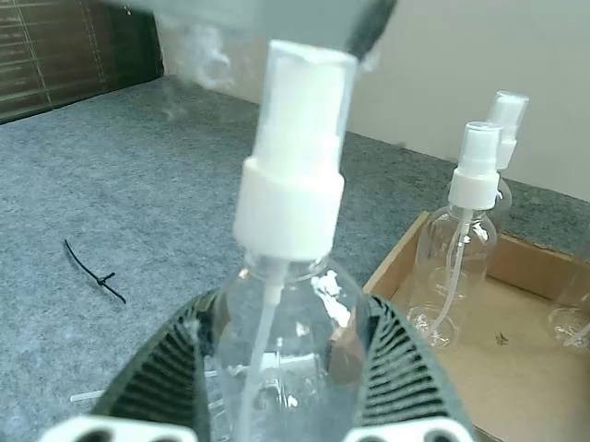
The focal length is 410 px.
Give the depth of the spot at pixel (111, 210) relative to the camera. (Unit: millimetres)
Approx. 405 millimetres
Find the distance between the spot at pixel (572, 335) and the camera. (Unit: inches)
Approx. 11.0 inches
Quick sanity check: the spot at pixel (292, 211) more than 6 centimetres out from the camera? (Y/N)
Y
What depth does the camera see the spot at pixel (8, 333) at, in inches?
Approx. 11.3 inches
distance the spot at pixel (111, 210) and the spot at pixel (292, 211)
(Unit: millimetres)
Approx. 365 millimetres
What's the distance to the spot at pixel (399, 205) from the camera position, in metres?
Approx. 0.408 metres
